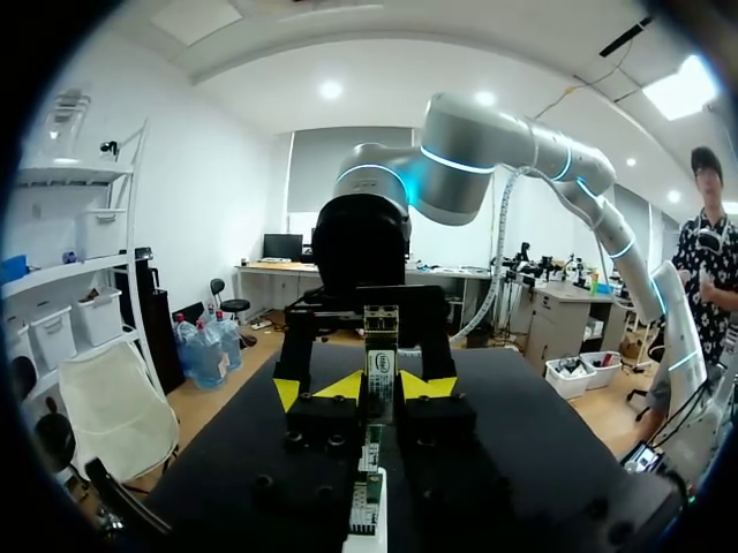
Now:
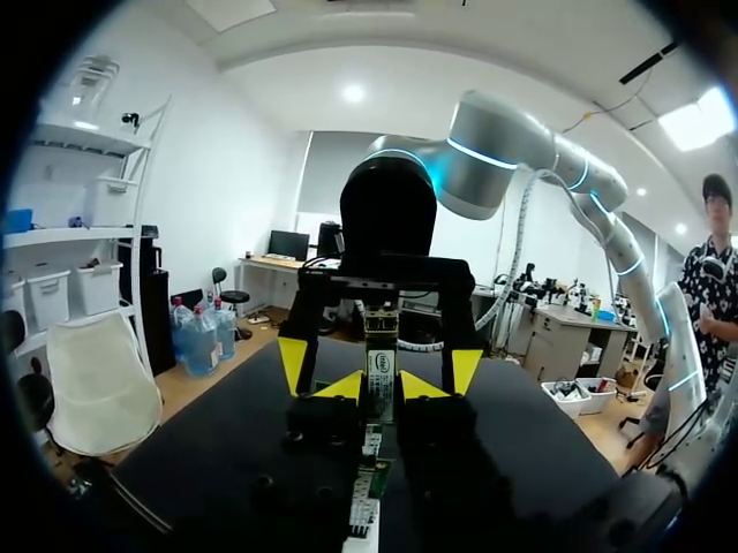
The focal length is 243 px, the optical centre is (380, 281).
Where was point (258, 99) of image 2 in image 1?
[236, 106]
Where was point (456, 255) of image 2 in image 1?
[450, 240]
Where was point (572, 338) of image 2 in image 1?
[572, 314]
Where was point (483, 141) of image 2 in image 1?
[457, 148]
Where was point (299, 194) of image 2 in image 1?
[287, 195]
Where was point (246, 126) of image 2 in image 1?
[226, 134]
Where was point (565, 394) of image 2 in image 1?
[570, 371]
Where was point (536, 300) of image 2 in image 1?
[534, 278]
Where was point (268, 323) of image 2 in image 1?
[271, 326]
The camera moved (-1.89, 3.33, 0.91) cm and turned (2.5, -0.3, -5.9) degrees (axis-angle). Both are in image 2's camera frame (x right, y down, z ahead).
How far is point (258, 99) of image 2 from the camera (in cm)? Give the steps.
In image 1: (236, 106)
Lens distortion: too large to triangulate
Depth by eye ≈ 190.1 cm
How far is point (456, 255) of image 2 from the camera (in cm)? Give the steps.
In image 1: (450, 240)
Lens distortion: small
With the camera's turn undone = (450, 240) rotated by (-2.5, 0.3, 5.9) degrees = (454, 258)
Disparity in y = 258 - 255 = 3 px, too small to triangulate
Depth by eye ≈ 289.1 cm
